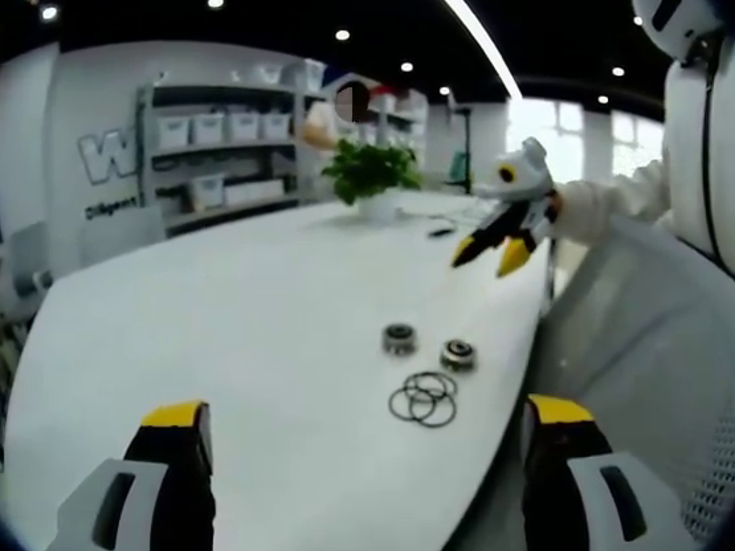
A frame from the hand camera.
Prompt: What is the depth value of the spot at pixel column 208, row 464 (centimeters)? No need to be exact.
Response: 7

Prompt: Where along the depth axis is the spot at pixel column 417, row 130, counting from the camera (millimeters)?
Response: 4330

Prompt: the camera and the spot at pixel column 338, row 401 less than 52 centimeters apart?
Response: yes

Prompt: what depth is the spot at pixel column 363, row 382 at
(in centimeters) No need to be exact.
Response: 27

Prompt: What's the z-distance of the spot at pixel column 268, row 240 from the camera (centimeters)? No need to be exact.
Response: 81

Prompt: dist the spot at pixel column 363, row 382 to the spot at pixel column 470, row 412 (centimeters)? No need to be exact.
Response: 11

